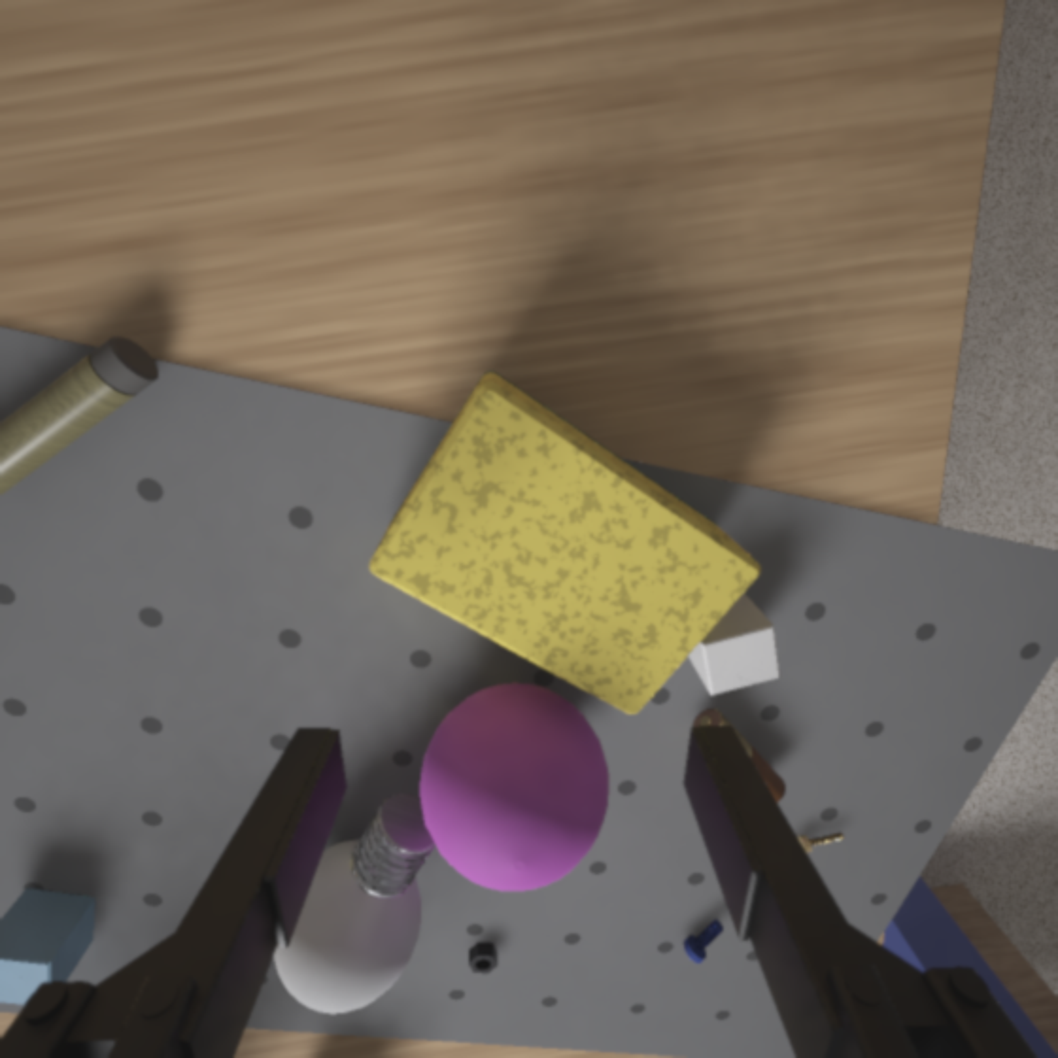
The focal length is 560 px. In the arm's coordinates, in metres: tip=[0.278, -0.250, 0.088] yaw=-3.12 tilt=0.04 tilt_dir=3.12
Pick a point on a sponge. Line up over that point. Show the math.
Sponge: pixel (560, 548)
Spot straight below the gripper: (508, 596)
Error right in the image ≈ 0.015 m
Error up in the image ≈ 0.036 m
Image right, in the arm's axes = (cos(yaw), sin(yaw)) = (cos(-3.12), sin(-3.12)) = (-1.000, -0.022)
Image up, in the arm's axes = (-sin(yaw), cos(yaw)) = (0.022, -1.000)
Move = error right × image right + error up × image up = 0.015 × (-1.000, -0.022) + 0.036 × (0.022, -1.000) = (-0.014, -0.036) m
Goal = tip + move = (0.278, -0.250) + (-0.014, -0.036) = (0.264, -0.286) m
Length of the move = √((-0.014)² + (-0.036)²) = 0.039 m
Lined up already (within 0.02 m)? 0.039 ≥ 0.02, so no
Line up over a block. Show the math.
Block: pixel (737, 648)
Spot straight below the gripper: (508, 596)
Error right in the image ≈ 0.079 m
Error up in the image ≈ -0.009 m
Image right, in the arm's axes = (cos(yaw), sin(yaw)) = (cos(-3.12), sin(-3.12)) = (-1.000, -0.022)
Image up, in the arm's axes = (-sin(yaw), cos(yaw)) = (0.022, -1.000)
Move = error right × image right + error up × image up = 0.079 × (-1.000, -0.022) + (-0.009) × (0.022, -1.000) = (-0.079, 0.007) m
Goal = tip + move = (0.278, -0.250) + (-0.079, 0.007) = (0.199, -0.243) m
Length of the move = √((-0.079)² + 0.007²) = 0.079 m
Lined up already (within 0.02 m)? 0.079 ≥ 0.02, so no
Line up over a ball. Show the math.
Ball: pixel (514, 786)
Spot straight below the gripper: (508, 596)
Error right in the image ≈ 0.000 m
Error up in the image ≈ -0.034 m
Image right, in the arm's axes = (cos(yaw), sin(yaw)) = (cos(-3.12), sin(-3.12)) = (-1.000, -0.022)
Image up, in the arm's axes = (-sin(yaw), cos(yaw)) = (0.022, -1.000)
Move = error right × image right + error up × image up = 0.000 × (-1.000, -0.022) + (-0.034) × (0.022, -1.000) = (-0.001, 0.034) m
Goal = tip + move = (0.278, -0.250) + (-0.001, 0.034) = (0.277, -0.216) m
Length of the move = √((-0.001)² + 0.034²) = 0.034 m
Lined up already (within 0.02 m)? 0.034 ≥ 0.02, so no
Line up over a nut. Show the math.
Nut: pixel (482, 956)
Spot straight below the gripper: (508, 596)
Error right in the image ≈ -0.014 m
Error up in the image ≈ -0.192 m
Image right, in the arm's axes = (cos(yaw), sin(yaw)) = (cos(-3.12), sin(-3.12)) = (-1.000, -0.022)
Image up, in the arm's axes = (-sin(yaw), cos(yaw)) = (0.022, -1.000)
Move = error right × image right + error up × image up = -0.014 × (-1.000, -0.022) + (-0.192) × (0.022, -1.000) = (0.010, 0.192) m
Goal = tip + move = (0.278, -0.250) + (0.010, 0.192) = (0.288, -0.058) m
Length of the move = √(0.010² + 0.192²) = 0.192 m
Lined up already (within 0.02 m)? 0.192 ≥ 0.02, so no
